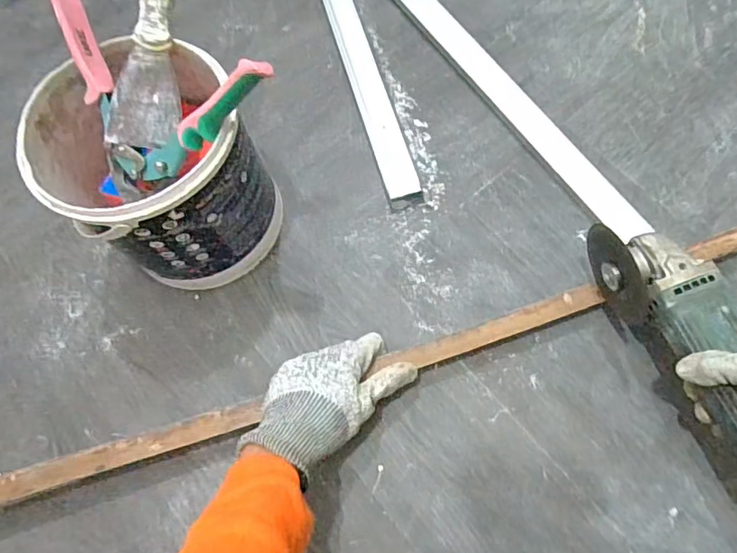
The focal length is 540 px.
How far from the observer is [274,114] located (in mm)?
682

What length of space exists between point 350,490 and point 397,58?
0.53 meters

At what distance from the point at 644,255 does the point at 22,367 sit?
0.64 m

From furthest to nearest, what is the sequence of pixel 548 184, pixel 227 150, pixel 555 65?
pixel 555 65 > pixel 548 184 > pixel 227 150

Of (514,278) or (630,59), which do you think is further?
(630,59)

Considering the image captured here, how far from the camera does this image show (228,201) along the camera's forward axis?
0.50 metres

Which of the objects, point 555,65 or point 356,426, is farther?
point 555,65

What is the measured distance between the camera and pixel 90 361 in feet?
1.96

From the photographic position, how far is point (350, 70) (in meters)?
0.68

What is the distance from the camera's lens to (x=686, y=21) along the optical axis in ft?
2.27

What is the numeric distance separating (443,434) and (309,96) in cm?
44.2

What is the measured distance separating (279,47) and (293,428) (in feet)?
1.68

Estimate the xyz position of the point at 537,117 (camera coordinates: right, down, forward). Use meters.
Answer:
(0.208, -0.196, 0.638)

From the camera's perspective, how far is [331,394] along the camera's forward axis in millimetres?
477

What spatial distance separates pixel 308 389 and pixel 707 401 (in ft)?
1.14

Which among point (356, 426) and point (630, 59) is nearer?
point (356, 426)

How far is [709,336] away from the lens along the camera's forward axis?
17.03 inches

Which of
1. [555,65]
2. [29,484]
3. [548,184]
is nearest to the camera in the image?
[29,484]

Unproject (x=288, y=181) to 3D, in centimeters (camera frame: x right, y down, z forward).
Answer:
(-9.4, -11.4, 65.2)

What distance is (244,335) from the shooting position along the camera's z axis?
1.937 feet

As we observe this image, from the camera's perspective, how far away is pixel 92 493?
55.2 centimetres

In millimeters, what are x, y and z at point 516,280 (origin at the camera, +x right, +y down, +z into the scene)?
(165, 4, 584)

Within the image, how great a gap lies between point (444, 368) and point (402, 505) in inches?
5.48
